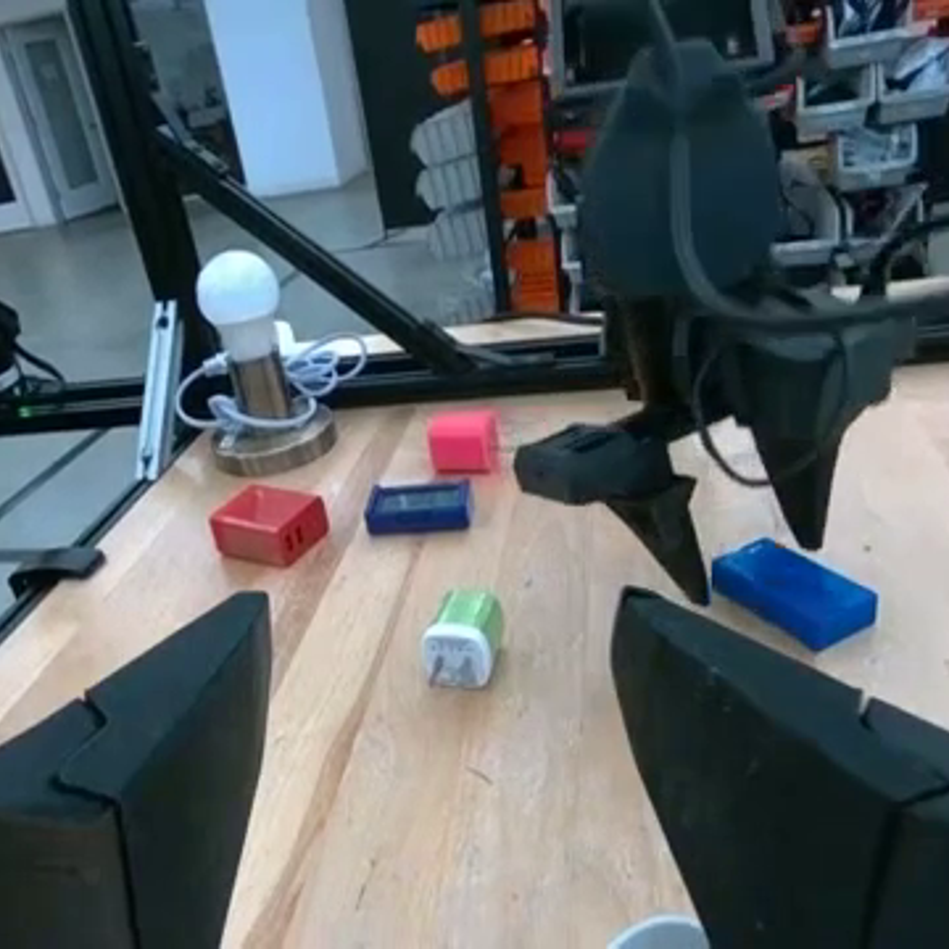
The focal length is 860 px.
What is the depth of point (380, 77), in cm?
415.1
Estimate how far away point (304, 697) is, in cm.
39.6
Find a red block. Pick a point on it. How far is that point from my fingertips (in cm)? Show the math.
Where the fingertips would meet: pixel (440, 626), depth: about 10.9 cm
Red block: pixel (267, 523), depth: about 50.0 cm
Ahead = object depth - fingertip depth = 50.0 - 10.9 = 39.1 cm
Right of the fingertips: about -6.3 cm
Down from the fingertips: about 0.6 cm
Total distance = sqrt(ahead^2 + right^2 + down^2) = sqrt(39.1^2 + (-6.3)^2 + 0.6^2) = 39.6 cm
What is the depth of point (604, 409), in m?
0.61
